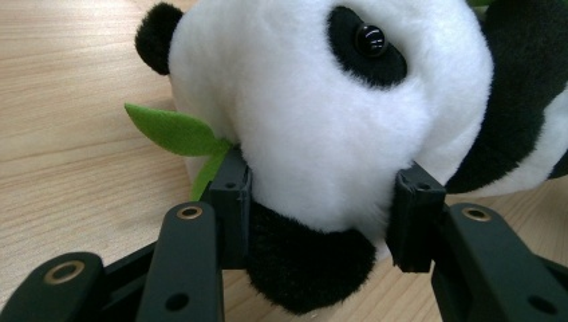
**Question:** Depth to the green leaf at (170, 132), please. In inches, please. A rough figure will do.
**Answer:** That's 4 inches.

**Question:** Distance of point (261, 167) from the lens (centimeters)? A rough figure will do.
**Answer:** Around 9 centimeters.

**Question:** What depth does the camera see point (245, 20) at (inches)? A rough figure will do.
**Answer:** Estimated at 4 inches.

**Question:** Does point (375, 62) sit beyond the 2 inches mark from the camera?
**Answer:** Yes

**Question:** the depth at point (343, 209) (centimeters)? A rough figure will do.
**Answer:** Depth: 10 centimeters.

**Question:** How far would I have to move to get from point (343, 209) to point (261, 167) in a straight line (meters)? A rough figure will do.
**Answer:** Around 0.03 meters, point to point.

